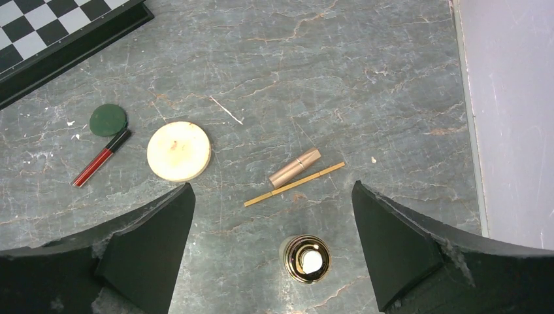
**Suppose the picture is mirrored top-to-bottom. Is the rose-gold tube then to the left or right of the dark green disc?**
right

**To set a sponge in the same half of the image as the dark green disc, should the robot put it in the right or left half?**
left

